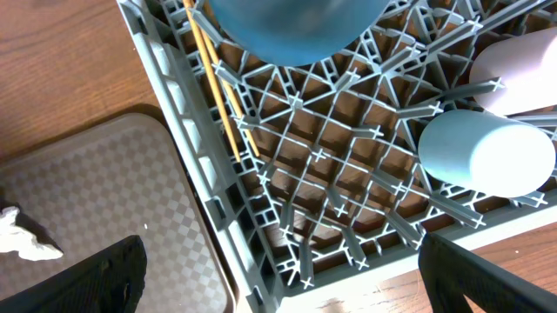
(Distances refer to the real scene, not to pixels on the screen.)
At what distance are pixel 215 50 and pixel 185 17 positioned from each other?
53 mm

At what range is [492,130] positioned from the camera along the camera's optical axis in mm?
209

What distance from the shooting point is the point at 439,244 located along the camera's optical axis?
8.5 cm

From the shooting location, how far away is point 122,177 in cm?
36.0

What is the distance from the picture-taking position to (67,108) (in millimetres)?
359

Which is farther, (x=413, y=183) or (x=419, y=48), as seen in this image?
(x=413, y=183)

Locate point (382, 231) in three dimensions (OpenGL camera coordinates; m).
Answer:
(0.124, -0.089, -0.328)

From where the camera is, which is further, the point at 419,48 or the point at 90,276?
the point at 419,48

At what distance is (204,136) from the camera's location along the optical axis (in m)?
0.293

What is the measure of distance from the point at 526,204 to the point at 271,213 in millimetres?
286

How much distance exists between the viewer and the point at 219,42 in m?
0.320

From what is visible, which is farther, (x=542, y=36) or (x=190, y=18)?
(x=190, y=18)

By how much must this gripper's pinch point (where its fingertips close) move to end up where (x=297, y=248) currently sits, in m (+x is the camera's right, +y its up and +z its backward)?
(0.026, -0.077, -0.244)

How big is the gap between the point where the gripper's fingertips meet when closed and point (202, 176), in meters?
0.170

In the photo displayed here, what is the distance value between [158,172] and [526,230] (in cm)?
42.7

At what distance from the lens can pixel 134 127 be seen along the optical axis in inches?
13.88

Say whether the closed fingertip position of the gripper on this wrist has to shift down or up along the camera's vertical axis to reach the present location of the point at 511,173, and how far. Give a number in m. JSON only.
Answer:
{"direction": "up", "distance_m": 0.021}

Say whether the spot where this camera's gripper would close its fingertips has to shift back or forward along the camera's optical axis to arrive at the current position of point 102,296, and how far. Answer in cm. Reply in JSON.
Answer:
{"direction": "back", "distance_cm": 1.9}

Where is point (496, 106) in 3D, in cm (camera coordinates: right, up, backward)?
(21.7, 4.8, -27.5)

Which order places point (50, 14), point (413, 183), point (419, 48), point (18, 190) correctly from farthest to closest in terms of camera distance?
point (18, 190) → point (50, 14) → point (413, 183) → point (419, 48)

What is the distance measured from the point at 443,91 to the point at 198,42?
272mm

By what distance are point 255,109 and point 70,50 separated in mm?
249

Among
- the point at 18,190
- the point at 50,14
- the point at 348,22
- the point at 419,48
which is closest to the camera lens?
the point at 348,22

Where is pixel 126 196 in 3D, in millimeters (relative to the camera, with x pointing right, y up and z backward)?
(-192, -54, -362)

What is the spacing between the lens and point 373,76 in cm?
31.3

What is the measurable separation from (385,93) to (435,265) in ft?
0.861

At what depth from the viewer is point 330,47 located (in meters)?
0.227
